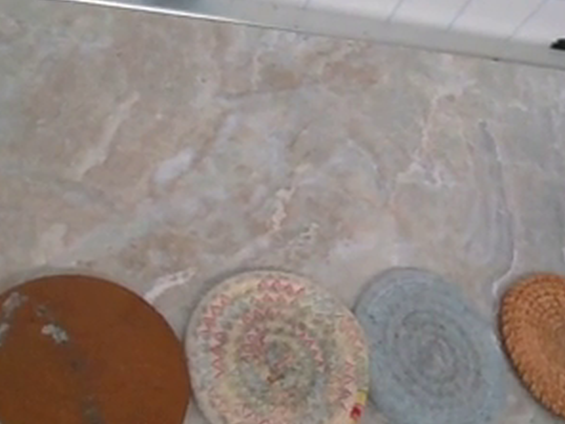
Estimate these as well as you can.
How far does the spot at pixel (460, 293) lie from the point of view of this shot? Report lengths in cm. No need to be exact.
Estimated at 48 centimetres.

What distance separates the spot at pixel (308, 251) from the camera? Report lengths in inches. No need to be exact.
It's 18 inches away.

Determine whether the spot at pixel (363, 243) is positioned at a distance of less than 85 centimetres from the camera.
yes

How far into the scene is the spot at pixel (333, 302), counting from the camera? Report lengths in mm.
I'd estimate 429 millimetres.

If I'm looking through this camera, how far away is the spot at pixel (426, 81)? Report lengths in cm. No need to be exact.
About 58 centimetres.

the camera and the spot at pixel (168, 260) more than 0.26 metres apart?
yes

